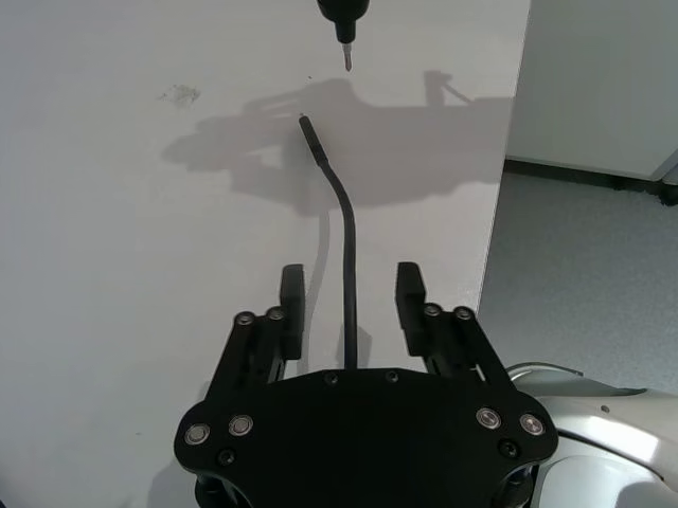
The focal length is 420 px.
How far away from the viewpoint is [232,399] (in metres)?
0.109

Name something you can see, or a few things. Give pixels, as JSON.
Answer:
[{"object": "data cable", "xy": [350, 248]}]
